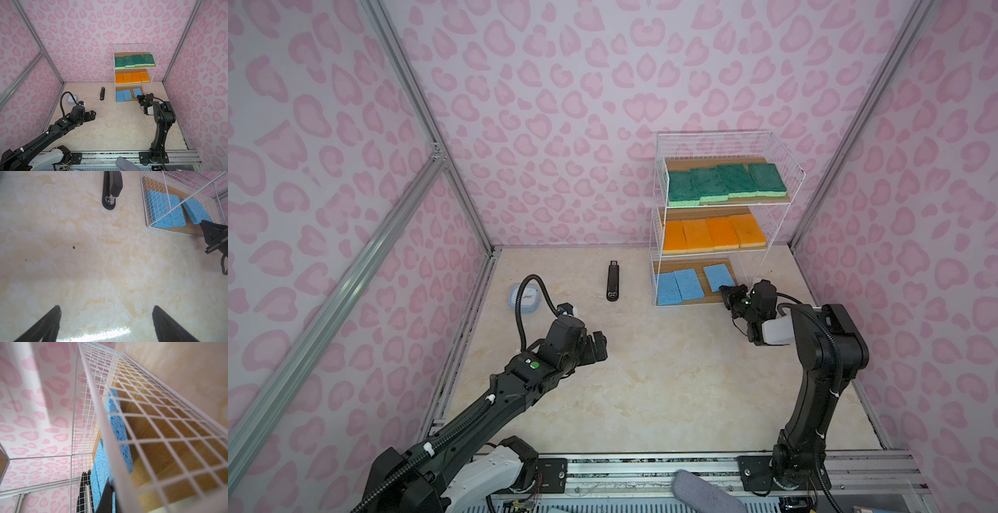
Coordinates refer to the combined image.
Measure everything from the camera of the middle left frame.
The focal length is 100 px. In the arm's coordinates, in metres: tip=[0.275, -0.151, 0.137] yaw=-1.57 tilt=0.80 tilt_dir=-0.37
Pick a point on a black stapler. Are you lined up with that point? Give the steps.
Black stapler: pixel (112, 188)
Going straight down, the gripper lands at: (84, 296)
Offset right in the picture ~ 0.048 m
Offset up in the picture ~ 0.239 m
Picture right, in the arm's axes = (cos(yaw), sin(yaw)) = (cos(-1.57), sin(-1.57)) = (0.001, -1.000)
Picture up, in the arm's axes = (-sin(yaw), cos(yaw)) = (1.000, 0.001)
Move = offset right * picture right + offset up * picture up = 0.048 * (0.001, -1.000) + 0.239 * (1.000, 0.001) = (0.239, -0.048) m
Goal = tip + move = (0.275, -0.151) + (0.239, -0.048) = (0.514, -0.199) m
Distance to move = sqrt(0.239**2 + (-0.048)**2) = 0.244 m
Lined up (within 0.02 m)? 0.244 >= 0.02, so no
